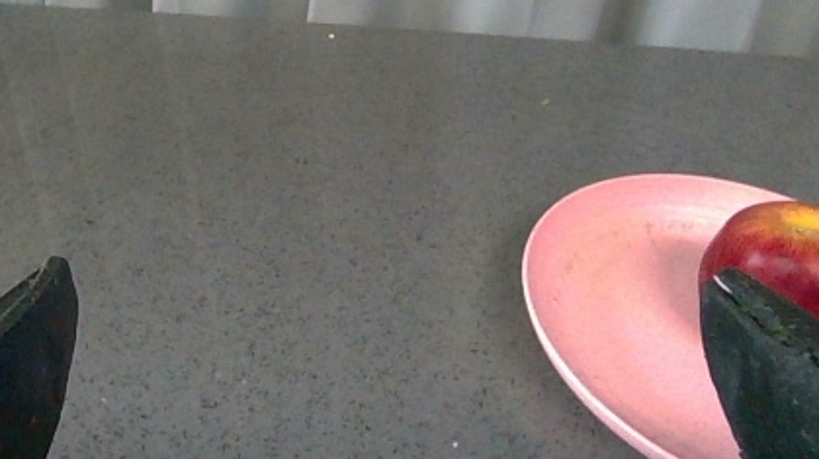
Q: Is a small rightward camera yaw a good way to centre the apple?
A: yes
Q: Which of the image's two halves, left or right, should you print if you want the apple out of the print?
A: left
